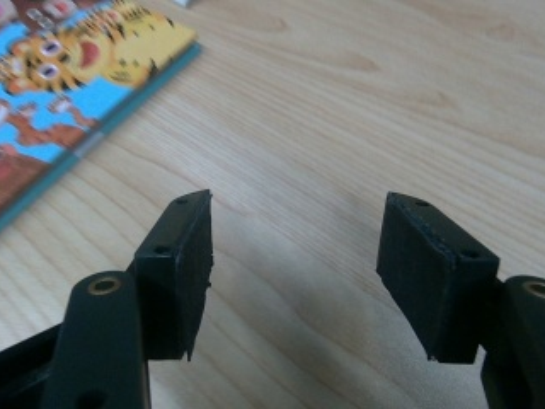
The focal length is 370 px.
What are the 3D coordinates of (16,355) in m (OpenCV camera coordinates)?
(-0.044, 0.026, 0.062)

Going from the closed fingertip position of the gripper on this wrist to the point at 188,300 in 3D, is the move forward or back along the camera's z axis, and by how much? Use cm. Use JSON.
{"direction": "back", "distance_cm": 3.6}

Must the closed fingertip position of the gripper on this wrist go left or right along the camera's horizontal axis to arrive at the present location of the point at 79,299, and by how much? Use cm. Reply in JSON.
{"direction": "left", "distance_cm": 3.8}

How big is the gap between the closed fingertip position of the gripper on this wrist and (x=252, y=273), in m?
0.024

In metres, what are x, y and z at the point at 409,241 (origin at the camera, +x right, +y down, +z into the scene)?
(0.031, 0.008, 0.084)

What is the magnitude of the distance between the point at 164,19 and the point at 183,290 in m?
0.152

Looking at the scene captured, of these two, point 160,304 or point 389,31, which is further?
point 389,31

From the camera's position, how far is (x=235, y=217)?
0.135 metres

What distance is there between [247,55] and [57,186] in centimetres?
10.3

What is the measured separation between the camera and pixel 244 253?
129 mm

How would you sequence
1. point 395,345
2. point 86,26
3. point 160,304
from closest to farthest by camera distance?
1. point 160,304
2. point 395,345
3. point 86,26

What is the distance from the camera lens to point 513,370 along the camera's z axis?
6.3 centimetres

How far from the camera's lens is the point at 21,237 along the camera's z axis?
0.130 m

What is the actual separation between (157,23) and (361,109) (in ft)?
0.345

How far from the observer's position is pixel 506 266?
5.01 inches

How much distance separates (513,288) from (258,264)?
0.077 m

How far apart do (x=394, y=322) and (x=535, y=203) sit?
73 mm

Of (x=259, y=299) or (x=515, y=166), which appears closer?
(x=259, y=299)

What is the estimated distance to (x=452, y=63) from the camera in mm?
174

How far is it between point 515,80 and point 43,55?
21.2 cm

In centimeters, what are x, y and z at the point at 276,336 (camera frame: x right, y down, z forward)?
(0.1, 4.1, 11.6)

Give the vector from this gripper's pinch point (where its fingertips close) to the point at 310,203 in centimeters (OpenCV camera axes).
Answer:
(0.9, -0.7, 2.6)

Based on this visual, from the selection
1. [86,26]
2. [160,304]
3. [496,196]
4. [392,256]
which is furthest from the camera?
[86,26]

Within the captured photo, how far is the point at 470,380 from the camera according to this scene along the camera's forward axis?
0.358 ft

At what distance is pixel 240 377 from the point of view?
0.360ft

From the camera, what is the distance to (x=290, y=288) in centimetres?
12.3

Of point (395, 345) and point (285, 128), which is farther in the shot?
point (285, 128)
